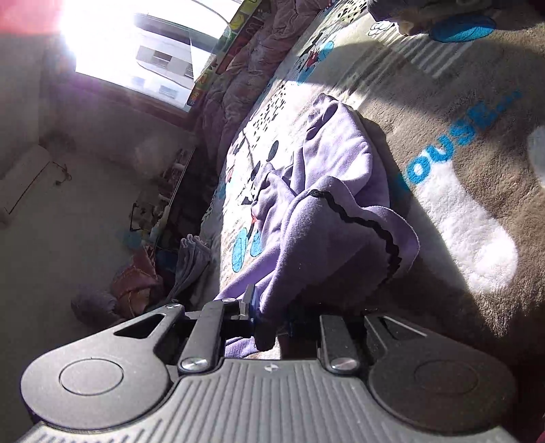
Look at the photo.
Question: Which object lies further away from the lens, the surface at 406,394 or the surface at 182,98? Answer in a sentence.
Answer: Checking the surface at 406,394 against the surface at 182,98, the farther from the camera turns out to be the surface at 182,98.

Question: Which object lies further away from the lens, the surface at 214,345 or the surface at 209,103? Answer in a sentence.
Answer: Checking the surface at 214,345 against the surface at 209,103, the farther from the camera turns out to be the surface at 209,103.

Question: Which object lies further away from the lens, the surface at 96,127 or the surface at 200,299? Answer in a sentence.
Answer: Checking the surface at 96,127 against the surface at 200,299, the farther from the camera turns out to be the surface at 96,127.

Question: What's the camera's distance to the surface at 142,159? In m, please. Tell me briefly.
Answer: The surface at 142,159 is at a depth of 2.15 m.

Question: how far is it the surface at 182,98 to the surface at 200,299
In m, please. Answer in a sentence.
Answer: The actual distance between the surface at 182,98 and the surface at 200,299 is close to 1.68 m.

